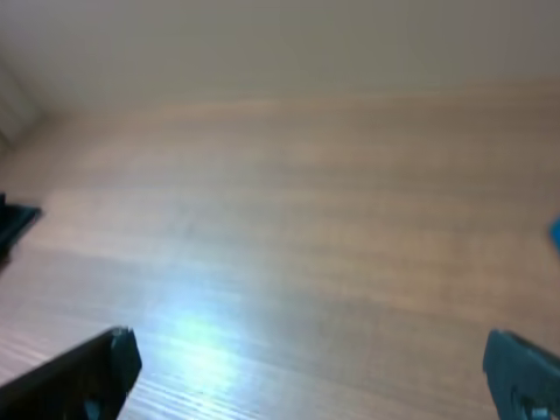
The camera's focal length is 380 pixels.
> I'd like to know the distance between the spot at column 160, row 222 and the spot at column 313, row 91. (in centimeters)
30.3
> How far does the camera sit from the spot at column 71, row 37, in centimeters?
76.2
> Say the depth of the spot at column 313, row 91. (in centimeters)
59.6
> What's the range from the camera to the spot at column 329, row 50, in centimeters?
56.2
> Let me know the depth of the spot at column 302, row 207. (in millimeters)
455
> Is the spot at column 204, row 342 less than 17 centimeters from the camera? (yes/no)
No
